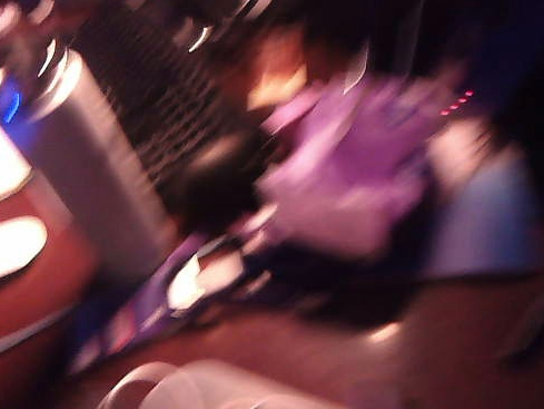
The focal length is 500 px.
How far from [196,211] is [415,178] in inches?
7.76

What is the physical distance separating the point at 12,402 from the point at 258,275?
209 mm

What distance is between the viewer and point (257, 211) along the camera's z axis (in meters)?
0.478

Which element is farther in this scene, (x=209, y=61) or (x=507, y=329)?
(x=209, y=61)

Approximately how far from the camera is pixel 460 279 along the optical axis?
1.252 ft

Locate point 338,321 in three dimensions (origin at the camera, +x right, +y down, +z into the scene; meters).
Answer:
(0.050, 0.088, 0.382)

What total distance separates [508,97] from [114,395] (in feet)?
1.400

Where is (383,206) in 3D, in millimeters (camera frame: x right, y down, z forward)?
(78, 2, 352)

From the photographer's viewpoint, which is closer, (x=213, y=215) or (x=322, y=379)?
(x=322, y=379)

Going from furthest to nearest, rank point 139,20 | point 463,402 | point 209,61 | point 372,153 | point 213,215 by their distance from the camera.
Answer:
point 139,20 > point 209,61 > point 213,215 > point 372,153 > point 463,402

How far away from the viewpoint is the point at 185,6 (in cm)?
68.7

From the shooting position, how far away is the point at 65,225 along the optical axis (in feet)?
1.725

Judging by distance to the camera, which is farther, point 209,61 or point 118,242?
point 209,61

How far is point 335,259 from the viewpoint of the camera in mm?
401

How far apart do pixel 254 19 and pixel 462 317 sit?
0.471 metres

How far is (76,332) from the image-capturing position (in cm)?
42.8

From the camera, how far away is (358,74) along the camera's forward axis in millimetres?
558

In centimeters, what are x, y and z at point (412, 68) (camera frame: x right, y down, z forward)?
(13.5, -13.1, 48.0)

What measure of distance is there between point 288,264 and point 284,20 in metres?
0.387

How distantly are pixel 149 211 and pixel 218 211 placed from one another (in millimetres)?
71

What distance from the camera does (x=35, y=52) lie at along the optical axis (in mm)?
340

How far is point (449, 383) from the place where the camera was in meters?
0.333

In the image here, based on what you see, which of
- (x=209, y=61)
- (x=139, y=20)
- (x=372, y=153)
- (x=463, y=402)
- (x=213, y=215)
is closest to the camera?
(x=463, y=402)
